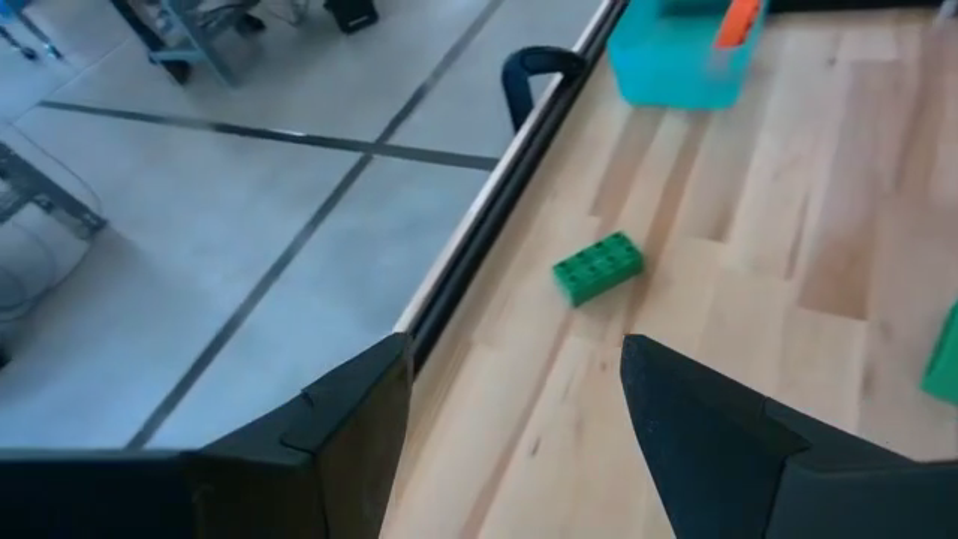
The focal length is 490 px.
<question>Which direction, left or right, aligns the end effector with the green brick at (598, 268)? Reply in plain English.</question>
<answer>In this image, the green brick at (598, 268) sits on the gripper's right.</answer>
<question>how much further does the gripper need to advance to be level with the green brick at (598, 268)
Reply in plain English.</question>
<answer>Moving straight along its axis, the tool tip reaches the level of the green brick at (598, 268) after 252 millimeters.</answer>
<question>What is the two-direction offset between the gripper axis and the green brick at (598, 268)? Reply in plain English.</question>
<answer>In the tool frame, pointing the fingers straight at the green brick at (598, 268) calls for a shift of 77 millimeters to the right and 67 millimeters down.</answer>
